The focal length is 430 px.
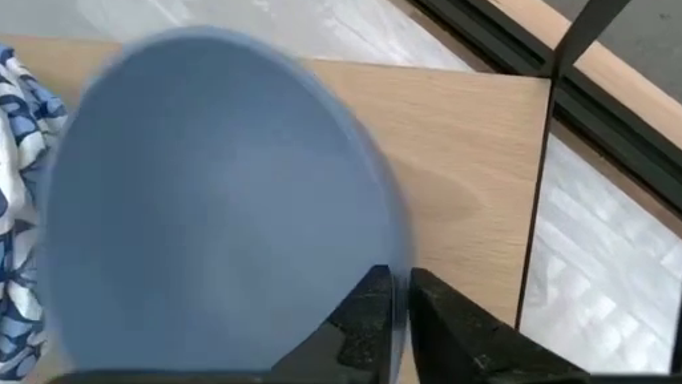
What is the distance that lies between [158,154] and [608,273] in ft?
0.719

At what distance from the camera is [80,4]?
0.319m

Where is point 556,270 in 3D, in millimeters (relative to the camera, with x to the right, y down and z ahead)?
(114, 42, 221)

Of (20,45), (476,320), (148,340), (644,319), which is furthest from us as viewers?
(20,45)

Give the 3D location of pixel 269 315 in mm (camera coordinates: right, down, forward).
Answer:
(-27, 47, 161)

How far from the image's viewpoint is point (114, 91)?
14.4 cm

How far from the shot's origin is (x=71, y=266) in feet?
0.515

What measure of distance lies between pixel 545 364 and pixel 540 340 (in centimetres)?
18.6

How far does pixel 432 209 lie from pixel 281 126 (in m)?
0.081

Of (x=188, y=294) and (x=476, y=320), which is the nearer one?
(x=476, y=320)

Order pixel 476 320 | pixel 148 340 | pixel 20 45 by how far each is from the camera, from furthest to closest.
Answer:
pixel 20 45, pixel 148 340, pixel 476 320

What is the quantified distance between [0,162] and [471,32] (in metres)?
0.225

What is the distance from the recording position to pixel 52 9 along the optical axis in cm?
32.5

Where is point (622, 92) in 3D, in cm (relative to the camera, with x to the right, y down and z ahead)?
(14.4, -5.1, 21.4)

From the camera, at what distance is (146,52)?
0.136 meters

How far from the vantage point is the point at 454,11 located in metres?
0.241

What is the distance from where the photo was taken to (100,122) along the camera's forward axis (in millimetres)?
149

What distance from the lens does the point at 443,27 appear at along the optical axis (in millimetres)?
250

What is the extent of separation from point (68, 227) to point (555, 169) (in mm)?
225

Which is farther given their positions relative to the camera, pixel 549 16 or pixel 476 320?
pixel 549 16

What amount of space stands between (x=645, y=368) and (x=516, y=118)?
14.4 centimetres

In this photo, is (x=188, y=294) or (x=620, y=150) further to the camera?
(x=620, y=150)

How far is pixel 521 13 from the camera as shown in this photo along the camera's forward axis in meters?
0.237
